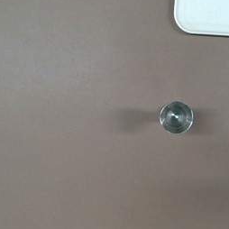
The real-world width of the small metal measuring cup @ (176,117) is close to 59 millimeters.
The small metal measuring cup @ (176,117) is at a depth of 616 millimeters.
